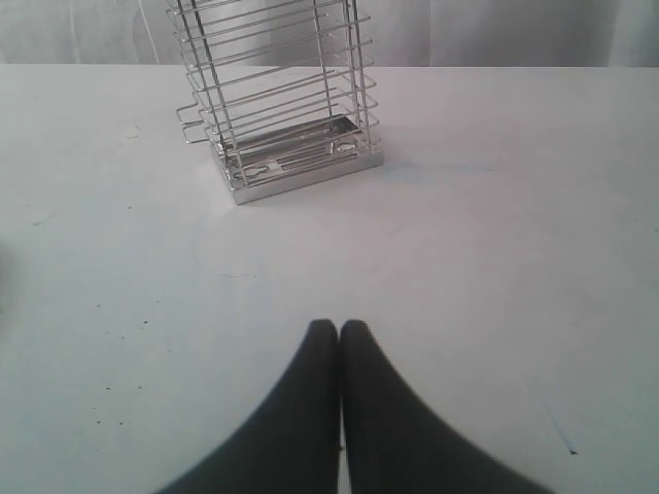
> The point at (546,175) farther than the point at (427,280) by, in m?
0.106 m
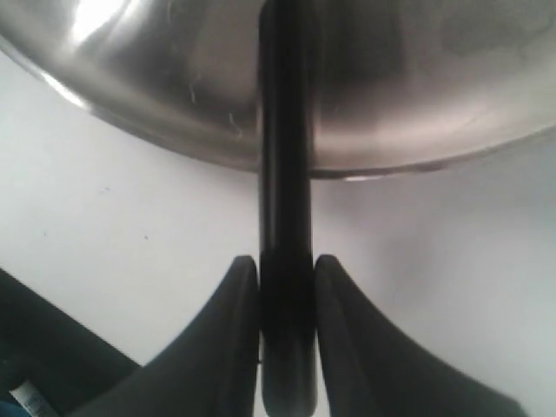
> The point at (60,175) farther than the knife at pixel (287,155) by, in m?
0.046 m
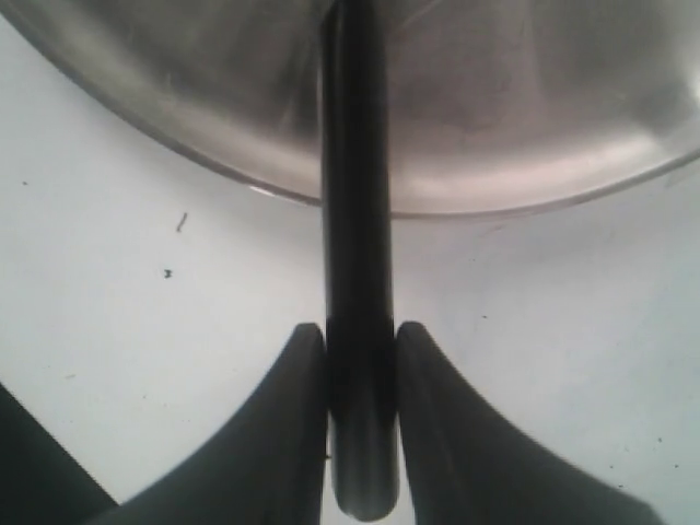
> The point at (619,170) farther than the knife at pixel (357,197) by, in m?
0.049 m
